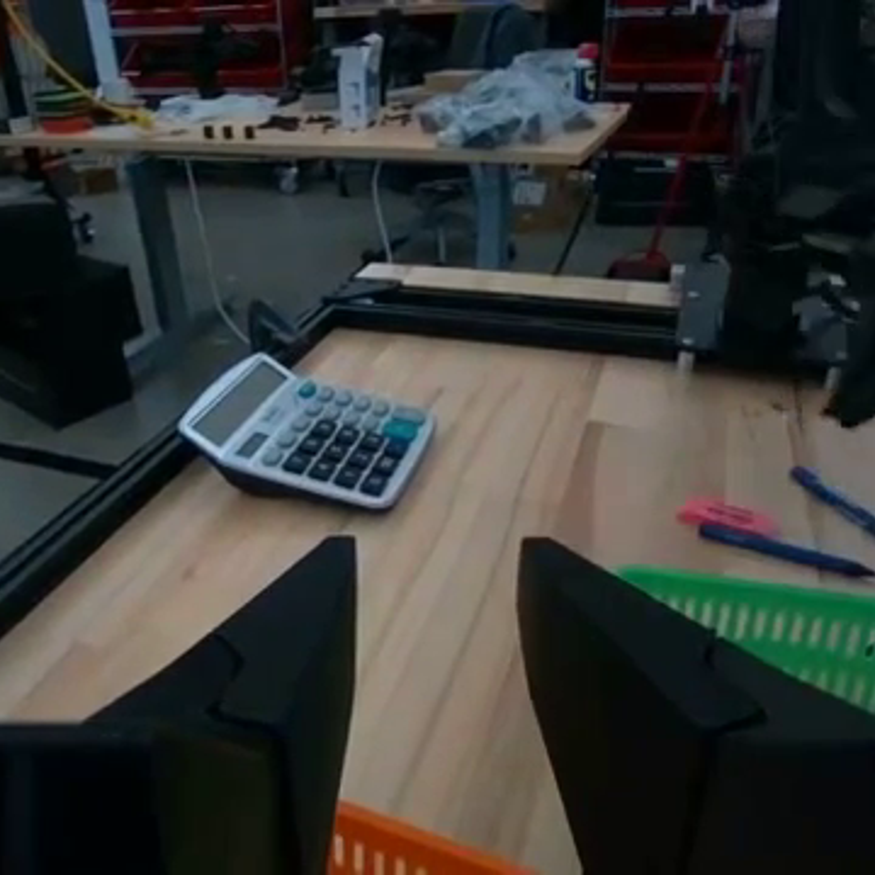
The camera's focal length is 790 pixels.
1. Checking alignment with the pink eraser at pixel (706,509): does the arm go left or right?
right
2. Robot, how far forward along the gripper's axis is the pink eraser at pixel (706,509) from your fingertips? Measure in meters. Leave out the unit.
0.316
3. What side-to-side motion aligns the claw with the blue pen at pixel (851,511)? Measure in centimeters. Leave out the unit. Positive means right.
25.6
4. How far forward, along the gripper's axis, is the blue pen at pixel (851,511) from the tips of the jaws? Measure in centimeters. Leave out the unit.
30.8
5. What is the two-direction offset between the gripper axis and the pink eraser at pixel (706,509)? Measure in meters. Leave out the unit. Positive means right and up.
[0.177, -0.134]
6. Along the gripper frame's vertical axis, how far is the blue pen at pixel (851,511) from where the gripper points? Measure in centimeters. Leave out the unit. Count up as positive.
-13.1
